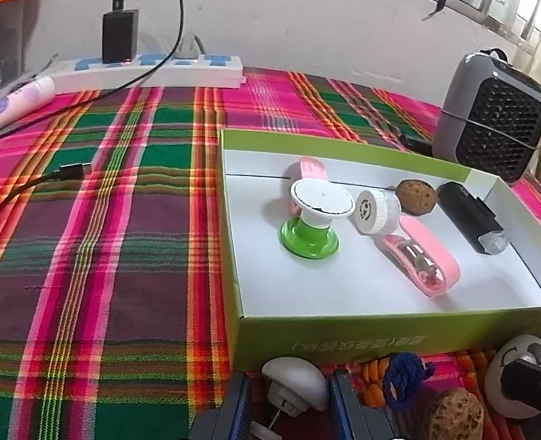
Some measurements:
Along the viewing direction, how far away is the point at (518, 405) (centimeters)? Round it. 12
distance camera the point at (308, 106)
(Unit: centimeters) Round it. 39
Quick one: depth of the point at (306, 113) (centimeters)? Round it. 37
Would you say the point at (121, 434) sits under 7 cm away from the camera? nope
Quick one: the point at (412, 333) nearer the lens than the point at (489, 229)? yep
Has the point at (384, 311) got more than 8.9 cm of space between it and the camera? yep
